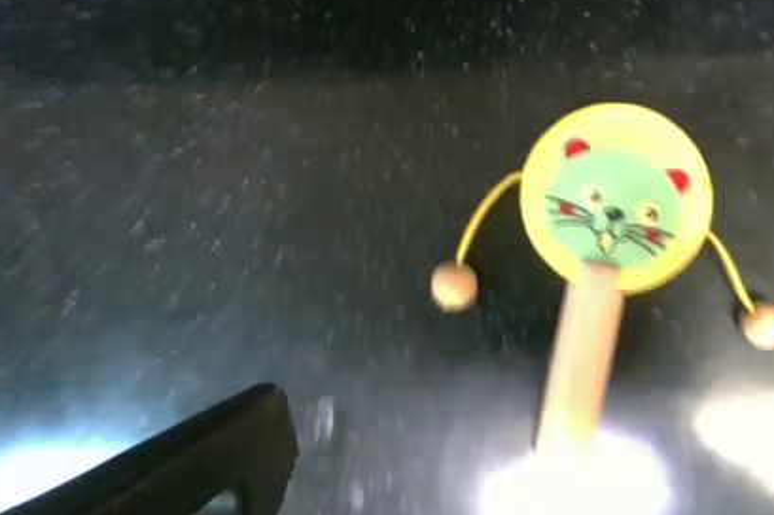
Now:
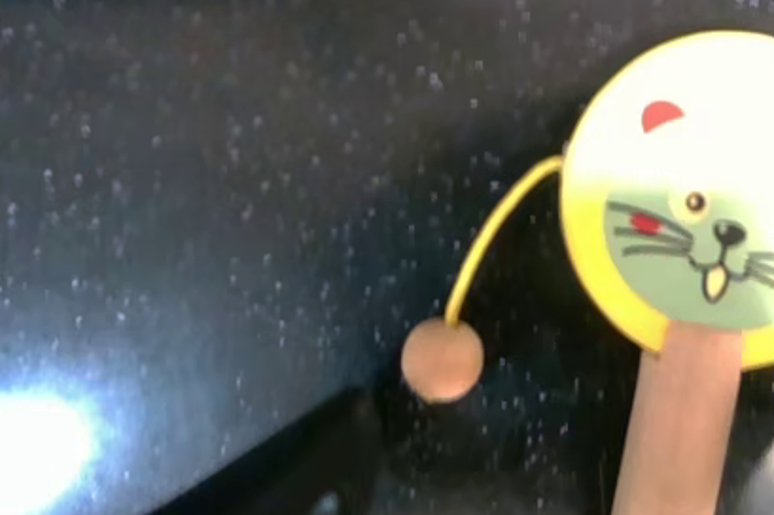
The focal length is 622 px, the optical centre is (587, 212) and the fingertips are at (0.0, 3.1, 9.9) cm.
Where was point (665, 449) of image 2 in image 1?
[571, 329]
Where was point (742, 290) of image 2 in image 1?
[623, 247]
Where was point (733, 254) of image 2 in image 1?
[616, 225]
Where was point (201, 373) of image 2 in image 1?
[321, 294]
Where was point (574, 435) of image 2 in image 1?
[530, 336]
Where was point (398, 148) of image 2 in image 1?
[434, 168]
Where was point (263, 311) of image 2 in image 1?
[355, 258]
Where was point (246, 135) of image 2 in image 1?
[351, 159]
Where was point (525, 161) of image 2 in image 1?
[502, 175]
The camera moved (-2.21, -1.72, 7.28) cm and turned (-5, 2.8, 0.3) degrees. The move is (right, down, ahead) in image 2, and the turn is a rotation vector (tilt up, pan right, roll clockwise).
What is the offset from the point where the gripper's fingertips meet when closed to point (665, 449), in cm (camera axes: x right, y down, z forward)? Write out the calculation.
In image 1: (571, 329)
Lens distortion: small
With the camera's turn undone = (571, 329) rotated by (5, -2.8, -0.3) degrees = (541, 274)
Shift in y = 274 - 449 = -175 px
Pixels from centre = 274 - 212 = 62 px
Depth = (focal length × move down - pixels from centre × move ahead) / shift = (622 × (-1.72) - 62 × 7.28) / (-175) = (-1069.84 - 451.36) / (-175) = -1521.2 / (-175) = 8.7 cm
Right of the camera = (x - centre x) × depth / focal length = (665 - 587) × 8.7 / 622 = 1.1 cm
Down from the camera = (y - centre y) × depth / focal length = (449 - 212) × 8.7 / 622 = 3.3 cm
From the fingertips = (right, down, depth) - fingertips = (1.1, 3.3, 8.7) - (0.0, 3.1, 9.9) = (1.1, 0.2, -1.2) cm
Would the fingertips close on that exact spot? yes
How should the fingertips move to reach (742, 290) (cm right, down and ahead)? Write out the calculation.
In image 1: (623, 247)
Lens distortion: small
With the camera's turn undone = (623, 247) rotated by (5, -2.8, -0.3) degrees = (593, 193)
Shift in x = 593 - 742 = -149 px
Pixels from centre = 593 - 587 = 6 px
Depth = (focal length × move right - pixels from centre × move ahead) / shift = (622 × (-2.21) - 6 × 7.28) / (-149) = (-1374.62 - 43.68) / (-149) = -1418.3 / (-149) = 9.5 cm
Right of the camera = (x - centre x) × depth / focal length = (742 - 587) × 9.5 / 622 = 2.4 cm
Down from the camera = (y - centre y) × depth / focal length = (290 - 212) × 9.5 / 622 = 1.2 cm
From the fingertips = (right, down, depth) - fingertips = (2.4, 1.2, 9.5) - (0.0, 3.1, 9.9) = (2.4, -1.9, -0.4) cm
Would the fingertips close on that exact spot? no
